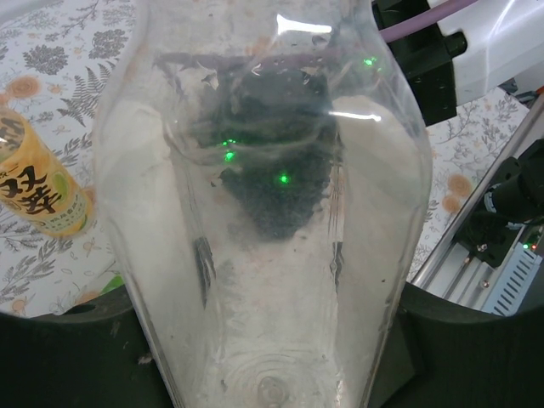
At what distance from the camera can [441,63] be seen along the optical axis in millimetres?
171

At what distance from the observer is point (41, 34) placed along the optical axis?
51.4cm

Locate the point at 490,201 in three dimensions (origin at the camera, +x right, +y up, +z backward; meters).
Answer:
(0.326, 0.005, -0.487)

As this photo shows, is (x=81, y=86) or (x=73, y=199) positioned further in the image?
(x=81, y=86)

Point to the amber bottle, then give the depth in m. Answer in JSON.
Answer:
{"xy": [38, 183], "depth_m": 0.287}

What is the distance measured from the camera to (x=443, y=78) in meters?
0.178

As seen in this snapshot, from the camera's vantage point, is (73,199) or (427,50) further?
(73,199)

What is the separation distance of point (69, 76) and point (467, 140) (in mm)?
638

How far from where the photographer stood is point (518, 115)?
0.599m

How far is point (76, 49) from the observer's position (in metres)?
0.511

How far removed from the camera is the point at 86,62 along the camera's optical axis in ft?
1.654

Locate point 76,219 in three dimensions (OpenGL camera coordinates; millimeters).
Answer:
(-215, -17, -368)

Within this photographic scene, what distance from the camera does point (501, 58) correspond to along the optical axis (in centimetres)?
17.3

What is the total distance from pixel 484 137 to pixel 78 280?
0.647 meters

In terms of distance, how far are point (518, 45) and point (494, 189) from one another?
38.5 cm

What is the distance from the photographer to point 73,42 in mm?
517

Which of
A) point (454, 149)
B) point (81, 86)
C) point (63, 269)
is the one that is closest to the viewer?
point (63, 269)

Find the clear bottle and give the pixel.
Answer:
(263, 213)

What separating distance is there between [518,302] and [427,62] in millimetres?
426
